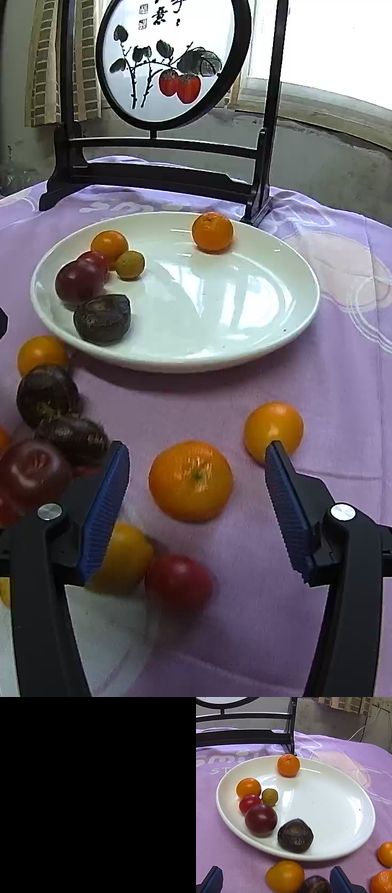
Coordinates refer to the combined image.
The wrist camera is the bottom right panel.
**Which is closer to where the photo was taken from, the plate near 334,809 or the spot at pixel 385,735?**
the plate near 334,809

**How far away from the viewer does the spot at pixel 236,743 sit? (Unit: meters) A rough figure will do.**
0.41 m

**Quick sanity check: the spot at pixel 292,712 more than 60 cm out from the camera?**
nope

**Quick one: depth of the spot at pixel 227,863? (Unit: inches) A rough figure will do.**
7 in

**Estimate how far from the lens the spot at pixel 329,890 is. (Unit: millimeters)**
153 mm

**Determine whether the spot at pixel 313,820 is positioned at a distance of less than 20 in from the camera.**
yep

